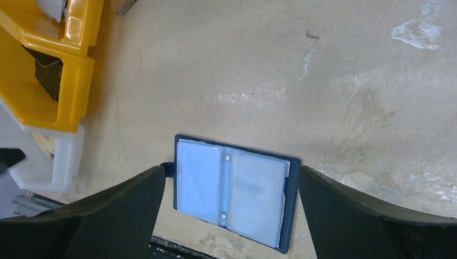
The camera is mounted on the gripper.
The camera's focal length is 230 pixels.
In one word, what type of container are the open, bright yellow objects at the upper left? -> Bins
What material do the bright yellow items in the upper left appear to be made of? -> Plastic
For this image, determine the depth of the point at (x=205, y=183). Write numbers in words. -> Twenty-eight centimetres.
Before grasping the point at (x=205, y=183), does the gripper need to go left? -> Yes.
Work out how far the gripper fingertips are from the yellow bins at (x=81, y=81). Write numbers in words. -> Twenty-nine centimetres.
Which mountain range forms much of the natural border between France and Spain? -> The Pyrenees
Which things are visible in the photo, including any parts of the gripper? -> Yellow bins, a whitish bin, a flat light blue item with a dark blue border, and dark gripper fingers are visible on or above a greyish surface.
